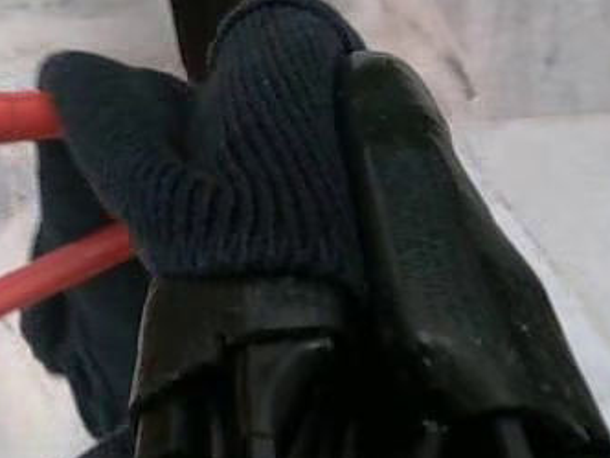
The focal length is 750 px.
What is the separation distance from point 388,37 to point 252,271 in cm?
92.0

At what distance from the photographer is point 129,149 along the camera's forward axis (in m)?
0.07

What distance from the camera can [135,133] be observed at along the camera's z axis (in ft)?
0.23

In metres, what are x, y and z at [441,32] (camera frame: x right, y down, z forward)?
(0.172, -0.249, 0.946)

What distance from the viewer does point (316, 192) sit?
0.06 metres

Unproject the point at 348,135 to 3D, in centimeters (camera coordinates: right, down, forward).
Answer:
(0.4, -0.8, 6.7)

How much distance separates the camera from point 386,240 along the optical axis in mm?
60

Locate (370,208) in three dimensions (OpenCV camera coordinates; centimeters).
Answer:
(0.5, -0.2, 6.2)

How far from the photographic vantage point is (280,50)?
7.2cm

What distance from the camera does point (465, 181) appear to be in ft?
0.23

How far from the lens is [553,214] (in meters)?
0.87

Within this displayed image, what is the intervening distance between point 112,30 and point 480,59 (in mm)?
464

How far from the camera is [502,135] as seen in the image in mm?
903

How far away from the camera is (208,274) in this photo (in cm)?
5.9
